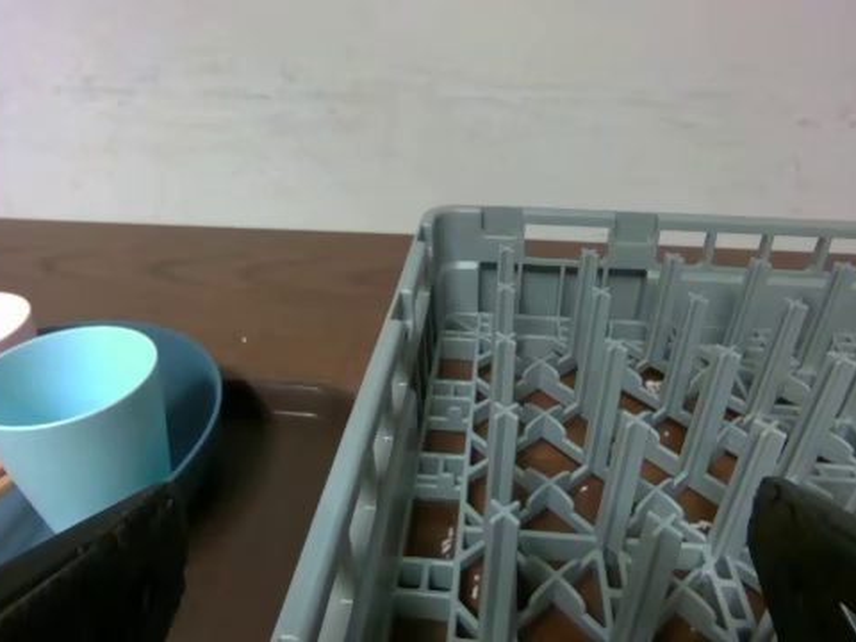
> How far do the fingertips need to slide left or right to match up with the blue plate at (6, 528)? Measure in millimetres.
Left: 222 millimetres.
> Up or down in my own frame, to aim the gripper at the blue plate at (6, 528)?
Down.
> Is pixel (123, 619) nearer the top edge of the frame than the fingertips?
No.
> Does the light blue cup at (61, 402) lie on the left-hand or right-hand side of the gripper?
Left.
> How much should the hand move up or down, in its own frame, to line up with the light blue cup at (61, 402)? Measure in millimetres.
Down: 84 millimetres.
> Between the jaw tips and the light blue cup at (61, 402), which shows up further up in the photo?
The light blue cup at (61, 402).
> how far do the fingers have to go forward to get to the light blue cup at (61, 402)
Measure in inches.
6.6 inches.
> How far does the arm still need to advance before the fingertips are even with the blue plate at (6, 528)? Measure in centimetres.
14.1 centimetres.
